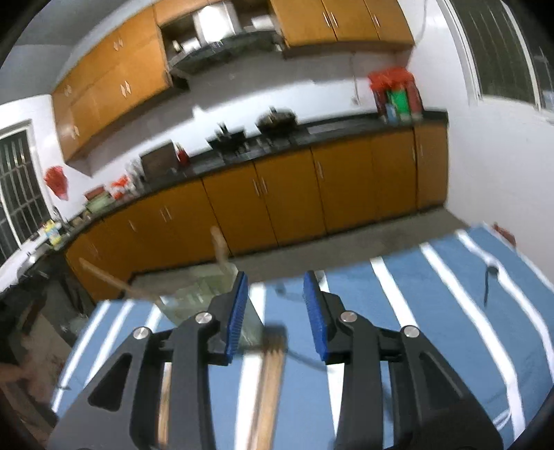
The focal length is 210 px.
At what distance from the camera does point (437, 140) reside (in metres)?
1.208

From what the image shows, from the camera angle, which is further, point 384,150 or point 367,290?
point 384,150

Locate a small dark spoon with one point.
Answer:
[492,270]

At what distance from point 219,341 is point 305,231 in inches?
61.01

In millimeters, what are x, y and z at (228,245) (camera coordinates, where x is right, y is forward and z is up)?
(-370, 1651, -154)

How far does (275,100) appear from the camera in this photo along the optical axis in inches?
64.78

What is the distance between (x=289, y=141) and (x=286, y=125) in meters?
0.163

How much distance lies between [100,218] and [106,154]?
34.91 inches

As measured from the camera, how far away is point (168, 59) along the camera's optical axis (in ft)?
3.803

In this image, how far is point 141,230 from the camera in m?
1.582

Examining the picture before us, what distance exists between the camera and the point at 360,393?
0.147 ft

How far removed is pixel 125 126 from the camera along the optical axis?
1.675 metres

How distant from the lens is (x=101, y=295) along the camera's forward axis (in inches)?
52.59

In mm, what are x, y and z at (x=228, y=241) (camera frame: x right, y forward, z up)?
(-372, 1635, -120)

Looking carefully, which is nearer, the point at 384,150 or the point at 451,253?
the point at 451,253

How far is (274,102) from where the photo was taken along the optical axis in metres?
1.656

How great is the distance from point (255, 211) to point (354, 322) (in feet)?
4.783

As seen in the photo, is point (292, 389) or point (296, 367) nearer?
point (292, 389)

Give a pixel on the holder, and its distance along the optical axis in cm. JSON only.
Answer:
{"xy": [204, 294], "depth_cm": 31.4}
